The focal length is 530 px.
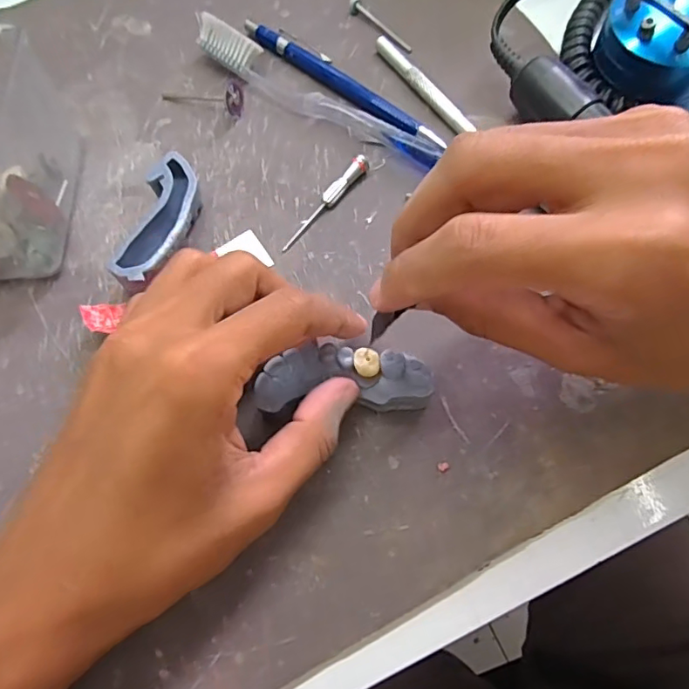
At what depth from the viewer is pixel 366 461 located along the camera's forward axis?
213mm

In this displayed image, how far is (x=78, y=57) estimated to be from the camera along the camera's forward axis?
0.303m

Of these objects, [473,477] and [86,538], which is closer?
[86,538]

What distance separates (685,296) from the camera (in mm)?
126

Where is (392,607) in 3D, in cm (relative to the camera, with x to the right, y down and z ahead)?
(1.8, 9.8, 19.2)

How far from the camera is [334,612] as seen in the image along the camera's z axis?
193 mm

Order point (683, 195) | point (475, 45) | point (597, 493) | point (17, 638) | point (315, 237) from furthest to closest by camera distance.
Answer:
point (475, 45) → point (315, 237) → point (597, 493) → point (17, 638) → point (683, 195)

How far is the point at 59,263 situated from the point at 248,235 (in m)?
0.089

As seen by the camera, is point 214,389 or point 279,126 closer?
point 214,389

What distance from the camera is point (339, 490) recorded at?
0.209 m

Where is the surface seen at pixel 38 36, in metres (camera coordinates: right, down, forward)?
(-0.175, -0.176, 0.310)

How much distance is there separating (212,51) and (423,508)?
0.255 meters

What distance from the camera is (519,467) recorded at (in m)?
0.208

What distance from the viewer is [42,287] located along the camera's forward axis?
251 mm

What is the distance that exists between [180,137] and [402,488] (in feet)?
0.687

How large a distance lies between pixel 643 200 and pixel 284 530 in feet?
0.536

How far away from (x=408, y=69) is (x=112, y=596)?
270 millimetres

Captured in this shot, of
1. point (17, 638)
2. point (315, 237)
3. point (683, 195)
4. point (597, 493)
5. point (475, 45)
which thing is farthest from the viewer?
point (475, 45)

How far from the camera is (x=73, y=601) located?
0.498 feet

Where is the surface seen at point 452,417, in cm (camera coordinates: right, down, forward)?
(4.5, 3.1, 21.7)

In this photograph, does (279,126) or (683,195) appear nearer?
(683,195)

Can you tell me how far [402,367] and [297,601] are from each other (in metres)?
0.096

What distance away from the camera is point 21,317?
245 millimetres
